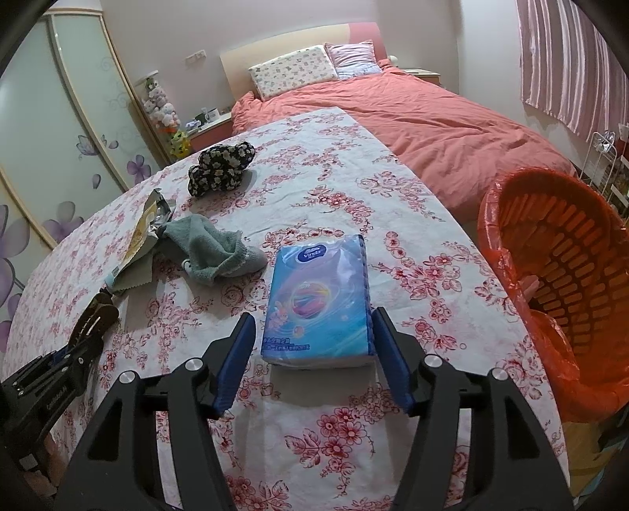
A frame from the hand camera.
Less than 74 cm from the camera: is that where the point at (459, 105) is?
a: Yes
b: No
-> b: No
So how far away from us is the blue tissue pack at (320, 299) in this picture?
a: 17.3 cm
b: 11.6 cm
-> b: 11.6 cm
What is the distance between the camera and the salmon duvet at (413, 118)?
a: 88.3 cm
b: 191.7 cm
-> a: 88.3 cm
